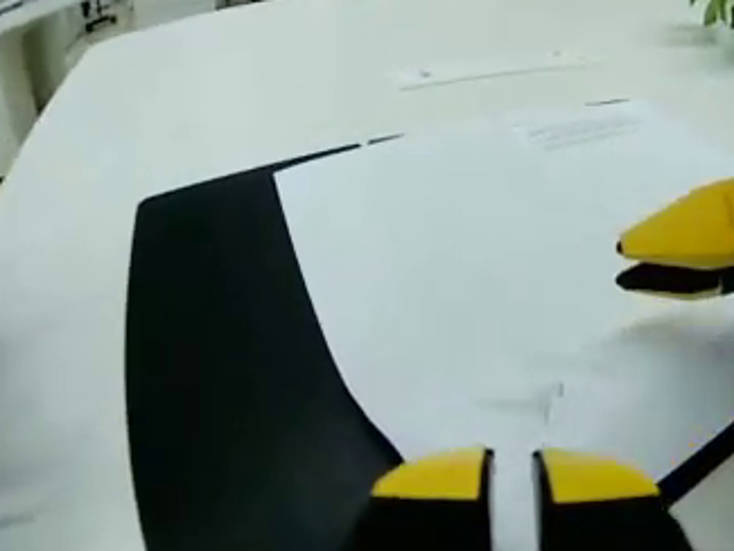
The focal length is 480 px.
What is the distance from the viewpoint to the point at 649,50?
584mm

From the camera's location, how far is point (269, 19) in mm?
731

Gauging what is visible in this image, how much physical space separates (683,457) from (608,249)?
0.14 meters

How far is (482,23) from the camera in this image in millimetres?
658

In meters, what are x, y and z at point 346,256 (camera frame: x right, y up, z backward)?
(-0.012, 0.011, -0.273)

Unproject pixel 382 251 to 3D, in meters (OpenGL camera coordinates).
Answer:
(0.009, 0.013, -0.273)

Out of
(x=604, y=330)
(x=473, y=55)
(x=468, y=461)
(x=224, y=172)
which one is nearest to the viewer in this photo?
(x=468, y=461)

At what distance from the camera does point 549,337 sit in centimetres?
21.4

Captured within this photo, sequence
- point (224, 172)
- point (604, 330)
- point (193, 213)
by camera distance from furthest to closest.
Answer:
point (224, 172) → point (193, 213) → point (604, 330)

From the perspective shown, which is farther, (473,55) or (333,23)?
(333,23)

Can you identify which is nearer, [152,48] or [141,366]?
[141,366]

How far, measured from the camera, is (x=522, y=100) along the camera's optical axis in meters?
0.42

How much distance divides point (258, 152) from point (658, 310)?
1.029ft

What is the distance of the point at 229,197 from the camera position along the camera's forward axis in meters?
0.33

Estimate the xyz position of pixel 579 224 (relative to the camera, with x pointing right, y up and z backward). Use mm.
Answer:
(130, 31, -271)

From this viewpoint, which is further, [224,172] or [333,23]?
[333,23]

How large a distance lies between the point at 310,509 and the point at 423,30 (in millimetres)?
640

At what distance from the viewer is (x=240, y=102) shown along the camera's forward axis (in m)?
0.46

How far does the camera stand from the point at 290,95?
0.46m

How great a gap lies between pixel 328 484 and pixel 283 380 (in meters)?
0.06

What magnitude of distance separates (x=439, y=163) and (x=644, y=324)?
187mm

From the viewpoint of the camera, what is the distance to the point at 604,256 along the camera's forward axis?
24.8 centimetres

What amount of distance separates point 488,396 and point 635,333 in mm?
83
